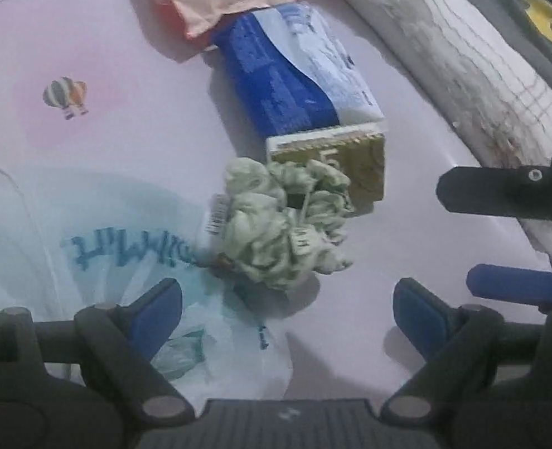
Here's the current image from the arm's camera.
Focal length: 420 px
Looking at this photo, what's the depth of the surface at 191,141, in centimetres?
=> 30.5
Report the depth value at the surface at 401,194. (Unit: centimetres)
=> 28.7
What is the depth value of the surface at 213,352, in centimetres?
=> 20.2
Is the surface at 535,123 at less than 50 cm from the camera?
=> Yes
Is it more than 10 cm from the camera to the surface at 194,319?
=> Yes
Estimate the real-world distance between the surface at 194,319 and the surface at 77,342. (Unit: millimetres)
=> 121
